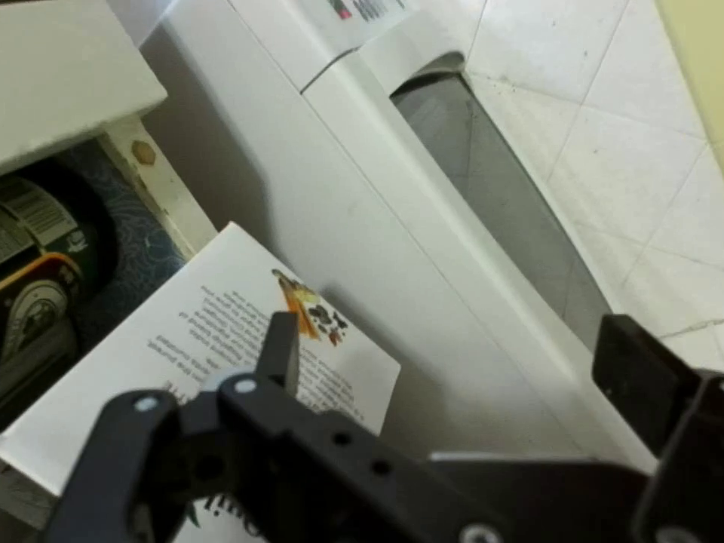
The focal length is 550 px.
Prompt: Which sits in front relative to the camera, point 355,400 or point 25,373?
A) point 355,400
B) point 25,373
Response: A

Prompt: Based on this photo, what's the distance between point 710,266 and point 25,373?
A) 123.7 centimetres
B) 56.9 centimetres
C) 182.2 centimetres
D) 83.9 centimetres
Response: B

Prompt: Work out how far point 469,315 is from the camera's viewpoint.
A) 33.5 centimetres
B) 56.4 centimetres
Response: A

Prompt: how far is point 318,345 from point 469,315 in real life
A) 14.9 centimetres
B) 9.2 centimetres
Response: A

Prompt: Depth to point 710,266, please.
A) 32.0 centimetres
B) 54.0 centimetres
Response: B

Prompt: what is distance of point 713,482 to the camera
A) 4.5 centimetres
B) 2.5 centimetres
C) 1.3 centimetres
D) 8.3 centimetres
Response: D

